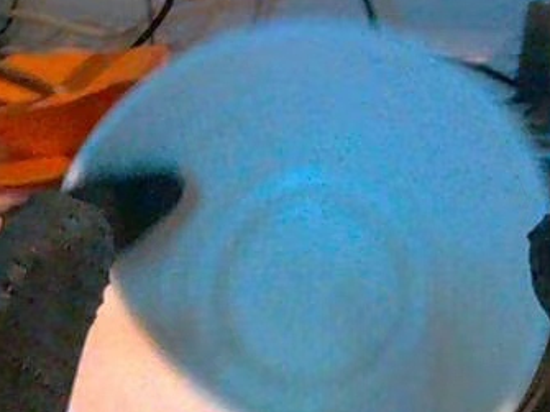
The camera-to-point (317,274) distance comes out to 249 mm.
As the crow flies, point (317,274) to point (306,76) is 74 mm.
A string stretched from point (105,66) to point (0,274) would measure 554 mm.
